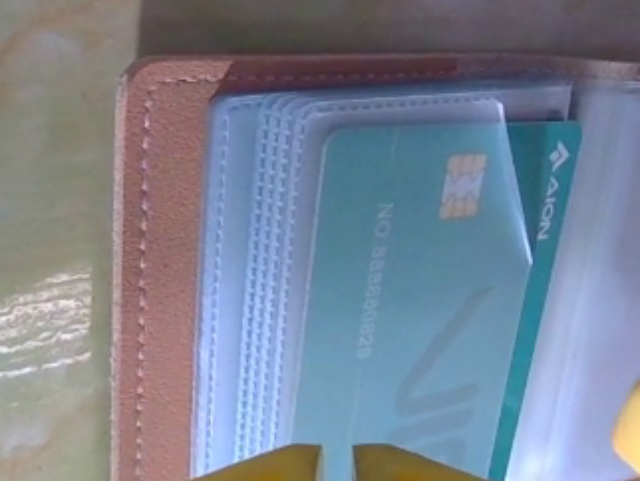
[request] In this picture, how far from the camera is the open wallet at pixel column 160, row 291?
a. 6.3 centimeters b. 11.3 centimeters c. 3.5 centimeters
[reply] b. 11.3 centimeters
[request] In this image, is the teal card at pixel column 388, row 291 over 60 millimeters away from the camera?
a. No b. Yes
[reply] b. Yes
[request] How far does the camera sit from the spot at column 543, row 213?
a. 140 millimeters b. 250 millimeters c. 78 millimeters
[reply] a. 140 millimeters
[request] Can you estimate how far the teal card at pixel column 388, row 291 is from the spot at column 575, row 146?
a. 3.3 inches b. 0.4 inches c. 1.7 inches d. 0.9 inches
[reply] c. 1.7 inches
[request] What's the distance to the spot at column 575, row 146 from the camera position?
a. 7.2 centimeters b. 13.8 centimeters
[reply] b. 13.8 centimeters
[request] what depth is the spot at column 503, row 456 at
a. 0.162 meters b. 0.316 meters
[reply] a. 0.162 meters
